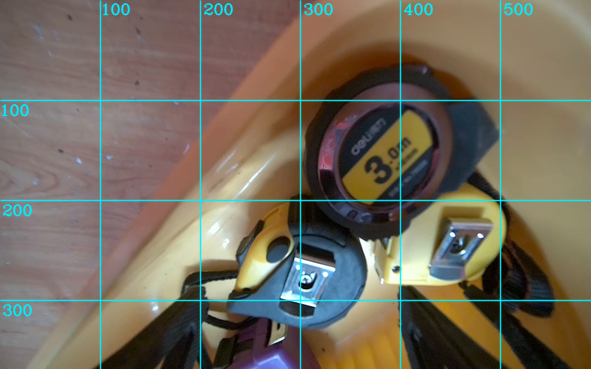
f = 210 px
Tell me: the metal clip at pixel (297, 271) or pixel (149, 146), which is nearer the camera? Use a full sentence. In the depth comparison of the metal clip at pixel (297, 271) and pixel (149, 146), the closer one is the metal clip at pixel (297, 271).
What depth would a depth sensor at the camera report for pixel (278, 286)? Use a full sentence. The z-distance from the camera to pixel (278, 286) is 9.5 centimeters.
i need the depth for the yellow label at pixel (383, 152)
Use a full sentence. The range from the camera to the yellow label at pixel (383, 152) is 7.3 centimeters.
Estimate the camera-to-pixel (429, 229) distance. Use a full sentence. The distance from the camera to pixel (429, 229) is 10.0 centimeters.
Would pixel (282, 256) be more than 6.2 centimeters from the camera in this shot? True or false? true
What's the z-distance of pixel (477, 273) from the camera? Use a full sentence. Pixel (477, 273) appears at a camera distance of 10.6 centimeters.
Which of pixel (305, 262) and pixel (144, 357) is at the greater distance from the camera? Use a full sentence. Comparing pixel (305, 262) with pixel (144, 357), the object at greater depth is pixel (305, 262).
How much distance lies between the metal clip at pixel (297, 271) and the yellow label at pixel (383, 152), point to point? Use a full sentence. Measured in 3D, the distance from the metal clip at pixel (297, 271) to the yellow label at pixel (383, 152) is 5.9 centimeters.
